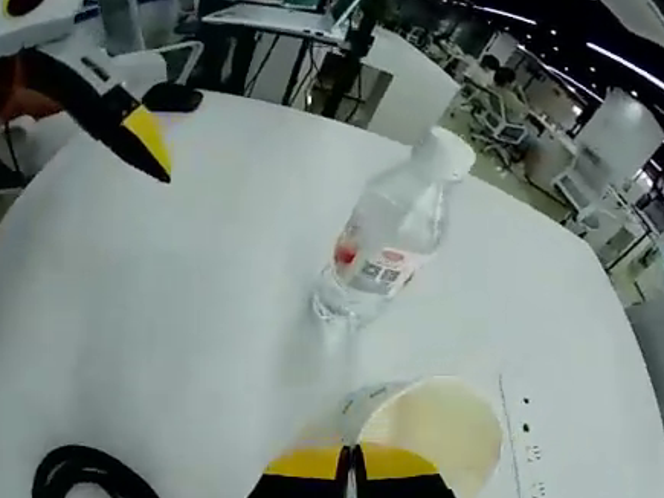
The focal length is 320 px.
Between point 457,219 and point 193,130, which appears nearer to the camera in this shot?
point 193,130

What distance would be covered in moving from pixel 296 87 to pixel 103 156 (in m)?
1.482

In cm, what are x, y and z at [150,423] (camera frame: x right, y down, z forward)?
(-12.7, 11.3, 17.1)

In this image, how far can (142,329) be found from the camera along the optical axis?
0.214 meters

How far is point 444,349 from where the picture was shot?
30.1cm

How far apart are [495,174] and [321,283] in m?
3.306

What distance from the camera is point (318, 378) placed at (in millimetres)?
239

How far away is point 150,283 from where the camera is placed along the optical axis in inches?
9.54

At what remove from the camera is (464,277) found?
1.282 ft

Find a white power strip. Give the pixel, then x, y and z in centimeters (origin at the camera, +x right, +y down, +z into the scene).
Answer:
(528, 448), at (21.2, 20.4, 24.8)

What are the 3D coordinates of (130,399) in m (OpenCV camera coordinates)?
(-0.144, 0.099, 0.176)

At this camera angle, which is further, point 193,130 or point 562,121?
point 562,121

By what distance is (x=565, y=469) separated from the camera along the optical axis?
23.9 cm

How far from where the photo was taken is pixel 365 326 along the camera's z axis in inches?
11.22

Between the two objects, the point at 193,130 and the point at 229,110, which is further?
the point at 229,110

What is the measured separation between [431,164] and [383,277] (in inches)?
3.11

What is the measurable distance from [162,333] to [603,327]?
2.499ft

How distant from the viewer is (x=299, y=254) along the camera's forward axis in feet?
1.046
